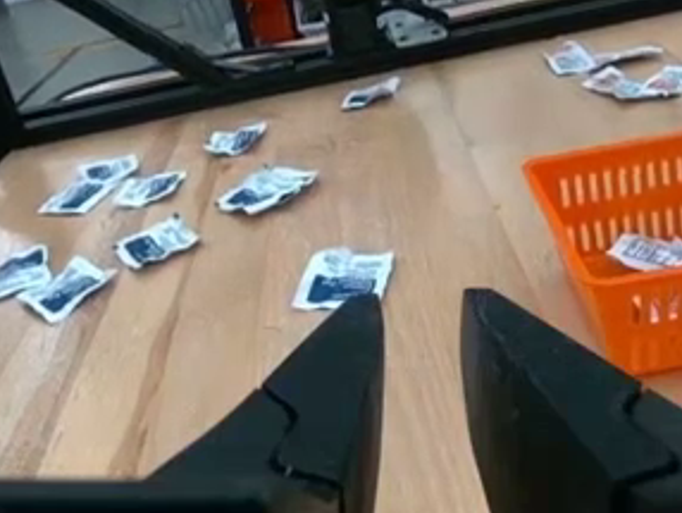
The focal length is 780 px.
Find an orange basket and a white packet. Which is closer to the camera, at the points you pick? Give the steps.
Orange basket: at (659, 184), depth ≈ 37.4 cm
White packet: at (346, 275), depth ≈ 42.2 cm
Compare the depths: 37.4 < 42.2
Answer: orange basket
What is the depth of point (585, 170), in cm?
37.2
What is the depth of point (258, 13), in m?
3.011
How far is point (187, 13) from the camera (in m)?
3.056
